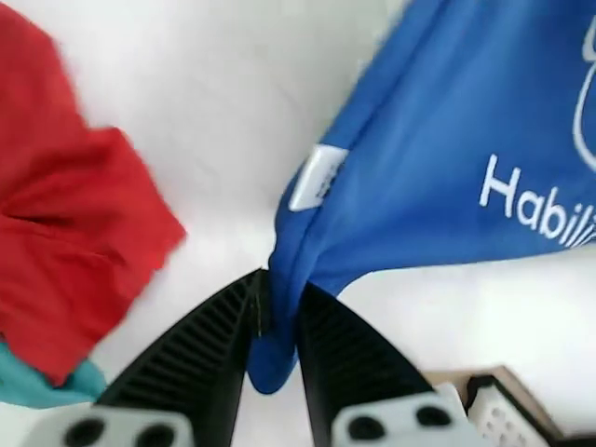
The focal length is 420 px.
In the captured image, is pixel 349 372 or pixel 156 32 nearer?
pixel 349 372

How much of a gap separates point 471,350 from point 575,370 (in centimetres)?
6.0

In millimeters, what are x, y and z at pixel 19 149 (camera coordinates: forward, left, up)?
(247, 163, 43)

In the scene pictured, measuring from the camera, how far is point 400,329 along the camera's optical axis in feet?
0.85

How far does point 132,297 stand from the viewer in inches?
10.07

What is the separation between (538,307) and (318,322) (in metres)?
0.19

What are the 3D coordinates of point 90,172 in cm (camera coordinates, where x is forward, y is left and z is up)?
(24.9, 12.2, 3.0)

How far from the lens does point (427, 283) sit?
251mm

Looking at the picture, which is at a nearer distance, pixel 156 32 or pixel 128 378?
pixel 128 378

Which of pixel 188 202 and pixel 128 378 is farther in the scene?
pixel 188 202

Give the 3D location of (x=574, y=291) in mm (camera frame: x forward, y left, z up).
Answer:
(240, -157, -38)

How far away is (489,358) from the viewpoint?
0.830 feet

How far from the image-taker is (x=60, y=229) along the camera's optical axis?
0.865 ft

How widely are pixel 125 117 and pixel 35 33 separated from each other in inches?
2.61

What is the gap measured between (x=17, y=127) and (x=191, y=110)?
10.3 centimetres

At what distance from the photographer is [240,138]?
250mm

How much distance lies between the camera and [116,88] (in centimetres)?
25.4

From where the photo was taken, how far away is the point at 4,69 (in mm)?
246

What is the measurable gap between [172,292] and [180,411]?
0.20 meters

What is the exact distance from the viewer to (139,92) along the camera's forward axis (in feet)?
0.83
